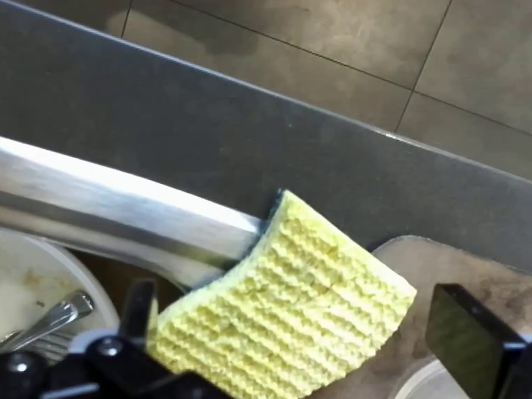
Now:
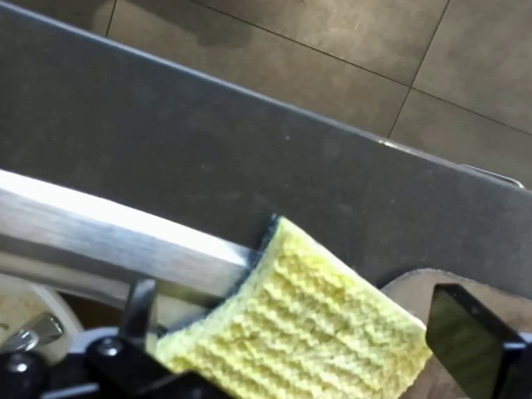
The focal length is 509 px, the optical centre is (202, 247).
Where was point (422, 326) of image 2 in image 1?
[403, 280]
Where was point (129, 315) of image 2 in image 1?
on the gripper
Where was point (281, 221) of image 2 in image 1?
[286, 193]
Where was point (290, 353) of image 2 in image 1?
[294, 303]
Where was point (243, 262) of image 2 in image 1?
[254, 230]
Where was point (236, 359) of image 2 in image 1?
[249, 308]
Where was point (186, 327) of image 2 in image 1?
[207, 285]
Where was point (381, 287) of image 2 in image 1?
[371, 250]
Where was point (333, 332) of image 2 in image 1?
[329, 284]
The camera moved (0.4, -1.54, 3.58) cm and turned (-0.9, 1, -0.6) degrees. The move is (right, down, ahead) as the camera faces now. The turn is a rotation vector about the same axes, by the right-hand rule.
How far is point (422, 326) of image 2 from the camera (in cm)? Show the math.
Same point in image 1: (403, 280)
Lens distortion: small
Without the rotation = (403, 280) rotated by (0.9, -1, 0.6) degrees = (392, 274)
Parallax in y = 274 - 326 = -52 px
Pixels from centre = 274 - 247 = 27 px
Depth = (focal length * move down - pixels from centre * move ahead) / parallax = (509 * (-1.54) - 27 * 3.58) / (-52) = (-783.86 - 96.66) / (-52) = -880.52 / (-52) = 16.9 cm
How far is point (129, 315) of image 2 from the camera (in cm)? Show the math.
Same point in image 1: it moves with the camera, so can't triangulate
Depth by eye ≈ 13.2 cm
